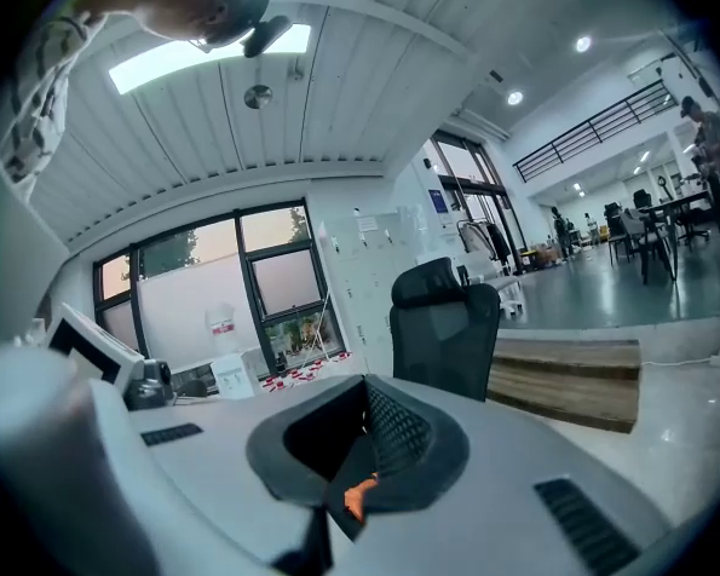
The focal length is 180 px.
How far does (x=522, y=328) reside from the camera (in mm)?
1376

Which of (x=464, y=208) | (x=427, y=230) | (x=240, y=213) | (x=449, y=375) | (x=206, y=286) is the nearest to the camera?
(x=449, y=375)

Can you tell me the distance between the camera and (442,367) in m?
0.601

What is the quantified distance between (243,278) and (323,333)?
1196mm

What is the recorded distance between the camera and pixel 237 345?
1501mm

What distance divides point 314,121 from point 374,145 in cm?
90.8

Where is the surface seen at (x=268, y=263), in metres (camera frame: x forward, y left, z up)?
(2.187, 1.164, 0.311)

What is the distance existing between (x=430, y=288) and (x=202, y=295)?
2.503m

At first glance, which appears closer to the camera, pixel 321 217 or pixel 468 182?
pixel 321 217

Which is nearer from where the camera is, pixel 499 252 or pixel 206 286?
pixel 206 286

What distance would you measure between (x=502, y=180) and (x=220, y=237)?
22.940 ft

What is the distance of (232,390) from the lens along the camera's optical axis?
1.336 m

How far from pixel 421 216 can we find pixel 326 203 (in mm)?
1370

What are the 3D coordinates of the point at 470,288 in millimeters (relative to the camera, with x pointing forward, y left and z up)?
(555, -368, -2)

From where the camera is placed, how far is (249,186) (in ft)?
6.042

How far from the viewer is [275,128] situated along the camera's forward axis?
141.4 centimetres

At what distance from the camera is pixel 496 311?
0.470 m

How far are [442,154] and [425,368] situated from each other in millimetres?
4761

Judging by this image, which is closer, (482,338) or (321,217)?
(482,338)

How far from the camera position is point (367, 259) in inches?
69.95

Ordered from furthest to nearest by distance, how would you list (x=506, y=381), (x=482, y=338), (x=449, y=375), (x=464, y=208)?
(x=464, y=208), (x=506, y=381), (x=449, y=375), (x=482, y=338)

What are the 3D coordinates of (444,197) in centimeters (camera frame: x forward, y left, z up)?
(284.0, -147.6, 159.0)

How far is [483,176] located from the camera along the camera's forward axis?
395.1 cm
